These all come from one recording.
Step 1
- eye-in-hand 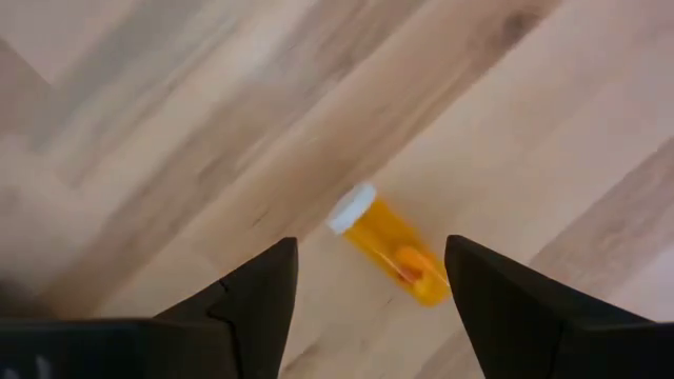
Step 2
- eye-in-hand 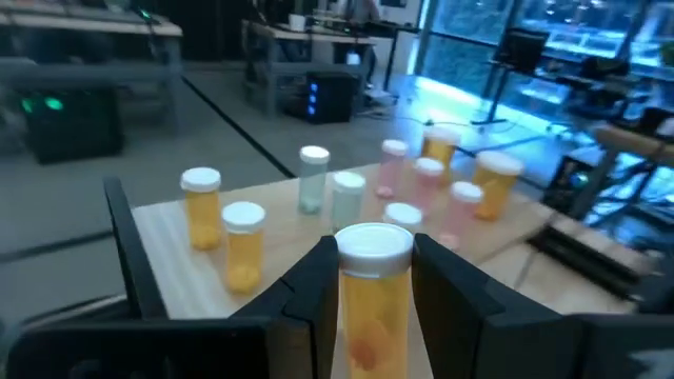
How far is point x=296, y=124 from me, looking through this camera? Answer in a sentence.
In this image, the depth of point x=296, y=124 is roughly 3369 millimetres.
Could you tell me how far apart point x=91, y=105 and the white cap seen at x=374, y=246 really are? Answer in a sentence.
distance from point x=91, y=105 to the white cap seen at x=374, y=246 is roughly 2604 millimetres
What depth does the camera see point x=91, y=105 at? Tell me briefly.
Looking through the camera, point x=91, y=105 is about 2106 millimetres away.
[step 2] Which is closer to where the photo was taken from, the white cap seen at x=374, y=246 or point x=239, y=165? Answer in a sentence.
Between the white cap seen at x=374, y=246 and point x=239, y=165, the lens is nearest to the white cap seen at x=374, y=246.
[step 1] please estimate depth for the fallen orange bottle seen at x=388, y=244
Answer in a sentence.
Looking through the camera, the fallen orange bottle seen at x=388, y=244 is about 163 millimetres away.
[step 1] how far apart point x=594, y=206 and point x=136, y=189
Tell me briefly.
Point x=594, y=206 and point x=136, y=189 are 234 millimetres apart.
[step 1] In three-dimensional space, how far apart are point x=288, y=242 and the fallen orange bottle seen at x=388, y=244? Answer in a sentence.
The fallen orange bottle seen at x=388, y=244 lies at a distance from point x=288, y=242 of about 75 millimetres.
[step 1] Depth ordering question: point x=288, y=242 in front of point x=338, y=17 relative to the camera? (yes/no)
yes
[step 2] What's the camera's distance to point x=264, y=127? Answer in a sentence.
From the look of it, point x=264, y=127 is 3158 millimetres from the camera.
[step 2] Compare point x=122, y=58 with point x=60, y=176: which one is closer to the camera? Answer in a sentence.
Of point x=122, y=58 and point x=60, y=176, the one in front from the camera's view is point x=60, y=176.
